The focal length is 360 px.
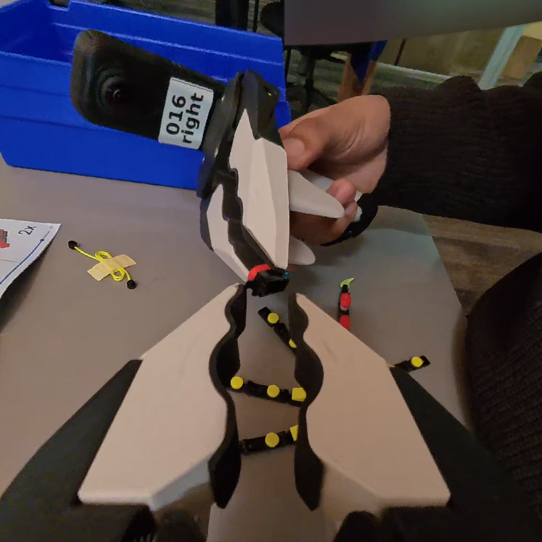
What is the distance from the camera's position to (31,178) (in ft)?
1.229

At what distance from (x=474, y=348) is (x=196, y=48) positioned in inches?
18.40

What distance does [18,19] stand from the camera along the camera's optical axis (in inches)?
16.51

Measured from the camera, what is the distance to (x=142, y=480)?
0.200 ft

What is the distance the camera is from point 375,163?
0.286 m

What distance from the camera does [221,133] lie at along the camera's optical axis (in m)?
0.227

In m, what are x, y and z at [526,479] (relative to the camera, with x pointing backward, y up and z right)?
(-0.165, -0.106, 0.130)

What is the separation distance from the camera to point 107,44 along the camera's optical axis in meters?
0.214

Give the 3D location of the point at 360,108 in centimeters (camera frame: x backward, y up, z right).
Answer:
(-26.3, 10.6, 6.1)

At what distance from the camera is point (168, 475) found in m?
0.062

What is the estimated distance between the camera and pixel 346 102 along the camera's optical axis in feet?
0.869

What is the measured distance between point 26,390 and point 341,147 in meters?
0.249

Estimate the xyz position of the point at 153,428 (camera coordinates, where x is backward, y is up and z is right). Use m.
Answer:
(-0.072, -0.034, -0.025)

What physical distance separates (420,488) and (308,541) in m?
0.147

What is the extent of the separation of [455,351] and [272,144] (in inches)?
8.67

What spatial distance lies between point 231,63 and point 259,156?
0.393 meters

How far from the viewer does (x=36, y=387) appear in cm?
21.0
